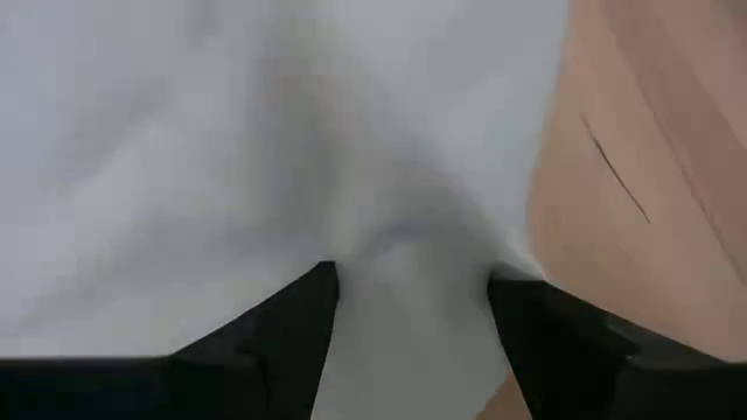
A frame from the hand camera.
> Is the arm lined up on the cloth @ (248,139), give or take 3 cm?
Nope.
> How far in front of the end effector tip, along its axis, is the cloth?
2.1 cm forward.
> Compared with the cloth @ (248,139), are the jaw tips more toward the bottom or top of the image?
Bottom.
